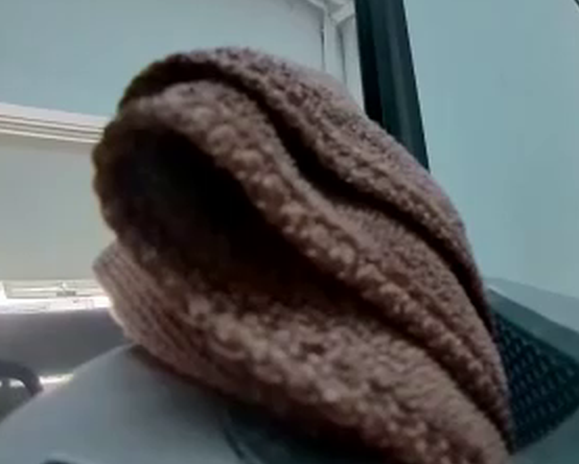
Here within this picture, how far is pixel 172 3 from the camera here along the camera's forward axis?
1550 mm

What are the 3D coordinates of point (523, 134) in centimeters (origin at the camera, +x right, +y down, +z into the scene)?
(15.0, -5.7, 16.1)

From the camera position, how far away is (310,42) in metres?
1.95

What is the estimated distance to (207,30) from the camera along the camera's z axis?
165.8cm

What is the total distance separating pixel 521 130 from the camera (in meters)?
0.16

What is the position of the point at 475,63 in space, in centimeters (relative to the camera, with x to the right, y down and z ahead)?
(10.8, -9.9, 14.8)

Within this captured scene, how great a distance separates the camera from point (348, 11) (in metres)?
1.89

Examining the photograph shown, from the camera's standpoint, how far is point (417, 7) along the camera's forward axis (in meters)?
0.12

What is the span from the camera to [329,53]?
6.551 ft

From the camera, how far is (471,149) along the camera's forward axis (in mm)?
133

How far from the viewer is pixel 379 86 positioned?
11.7cm

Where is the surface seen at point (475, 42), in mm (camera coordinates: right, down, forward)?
(112, -118, 150)
